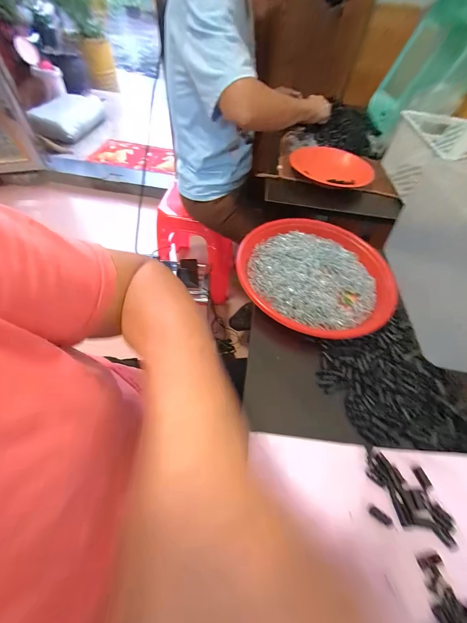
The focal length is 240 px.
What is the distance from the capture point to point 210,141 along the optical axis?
0.707m

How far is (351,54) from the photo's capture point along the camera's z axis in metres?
0.934

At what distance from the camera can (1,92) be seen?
5.394 ft

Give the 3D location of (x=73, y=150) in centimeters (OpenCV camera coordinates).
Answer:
(-144.3, -145.1, 212.1)

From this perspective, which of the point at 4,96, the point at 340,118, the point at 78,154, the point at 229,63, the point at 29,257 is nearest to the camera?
the point at 29,257

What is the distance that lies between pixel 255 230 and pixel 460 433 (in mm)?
376

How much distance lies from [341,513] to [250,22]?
100.2cm

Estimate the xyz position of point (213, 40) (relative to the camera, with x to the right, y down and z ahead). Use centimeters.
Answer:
(-4.2, -56.1, 48.6)

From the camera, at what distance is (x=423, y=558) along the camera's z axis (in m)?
0.203

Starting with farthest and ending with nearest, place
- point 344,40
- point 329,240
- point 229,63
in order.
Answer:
point 344,40 → point 229,63 → point 329,240

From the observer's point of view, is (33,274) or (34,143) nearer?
(33,274)

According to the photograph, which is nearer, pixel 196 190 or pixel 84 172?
pixel 196 190

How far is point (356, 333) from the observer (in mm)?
305

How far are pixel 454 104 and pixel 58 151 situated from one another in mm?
2754

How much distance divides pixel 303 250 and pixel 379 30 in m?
1.133

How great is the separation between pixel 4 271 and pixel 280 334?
11.05 inches

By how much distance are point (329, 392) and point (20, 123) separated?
2734mm

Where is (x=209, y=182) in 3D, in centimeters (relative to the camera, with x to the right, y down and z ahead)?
(-8.2, -43.9, 79.9)

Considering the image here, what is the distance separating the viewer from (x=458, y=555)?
20.3 cm

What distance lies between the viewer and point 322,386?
0.936 ft

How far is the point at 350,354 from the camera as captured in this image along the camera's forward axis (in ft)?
0.998

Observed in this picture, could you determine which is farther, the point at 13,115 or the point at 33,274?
the point at 13,115

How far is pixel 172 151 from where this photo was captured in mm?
2180
